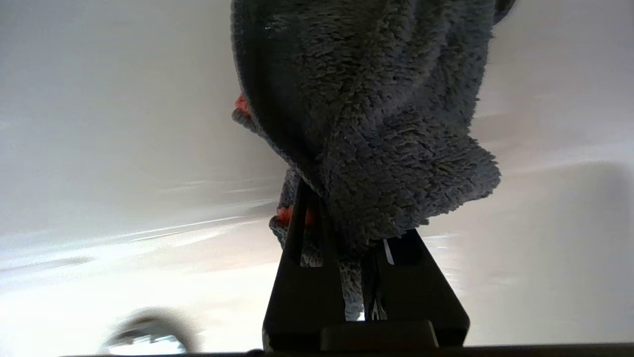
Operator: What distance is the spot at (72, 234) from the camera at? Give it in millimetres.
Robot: 223 millimetres
